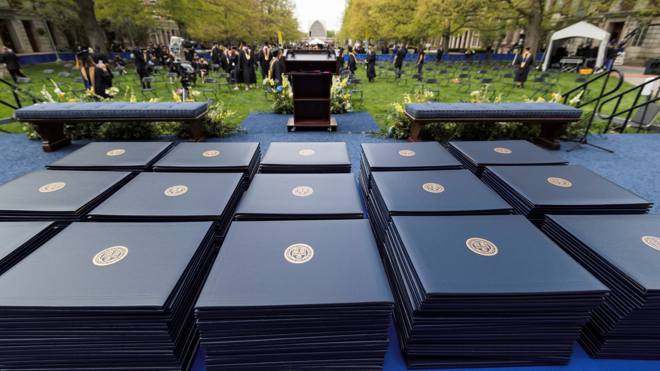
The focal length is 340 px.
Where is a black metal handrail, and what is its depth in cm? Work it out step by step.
Position in the image: (593, 100)
Opposite edges: (569, 151), (606, 70)
Span in pixels = √((606 − 569)² + (151 − 70)²) = 89 px
True span ≈ 91.0 cm
Depth = focal length × true span / span in pixels = 340 × 91.0 / 89 = 347.6 cm
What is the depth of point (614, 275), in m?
1.164
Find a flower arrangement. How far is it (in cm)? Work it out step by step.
Position in the image: (280, 95)
Opposite edges: (275, 78), (286, 113)
Span in pixels = √((286 − 275)² + (113 − 78)²) = 37 px
True span ≈ 51.6 cm
Depth = focal length × true span / span in pixels = 340 × 51.6 / 37 = 474.2 cm
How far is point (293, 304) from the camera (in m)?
1.057
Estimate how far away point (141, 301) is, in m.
1.062
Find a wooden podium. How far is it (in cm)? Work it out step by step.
Position in the image: (311, 88)
Opposite edges: (309, 50), (312, 128)
Span in pixels = √((312 − 309)² + (128 − 50)²) = 78 px
True span ≈ 95.0 cm
Depth = focal length × true span / span in pixels = 340 × 95.0 / 78 = 414.1 cm
